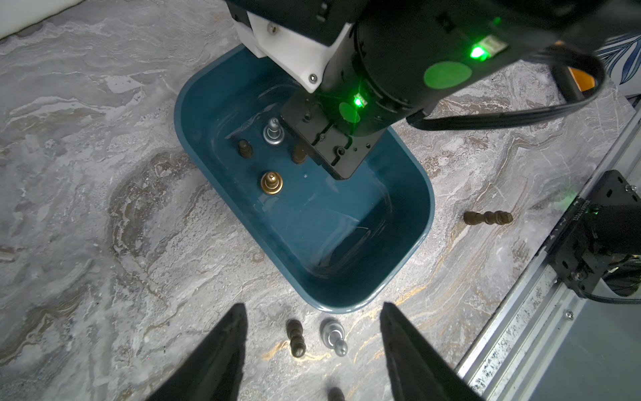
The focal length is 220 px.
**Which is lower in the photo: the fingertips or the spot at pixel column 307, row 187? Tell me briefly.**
The fingertips are lower in the photo.

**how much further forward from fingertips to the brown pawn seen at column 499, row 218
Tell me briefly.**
15.0 cm forward.

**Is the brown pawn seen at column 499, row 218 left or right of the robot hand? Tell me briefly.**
Right, that's it.

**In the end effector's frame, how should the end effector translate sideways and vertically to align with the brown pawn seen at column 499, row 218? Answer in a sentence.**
Go 20.9 cm right and 5.4 cm down.

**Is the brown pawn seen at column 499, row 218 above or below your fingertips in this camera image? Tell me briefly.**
The brown pawn seen at column 499, row 218 appears above the fingertips in the camera image.

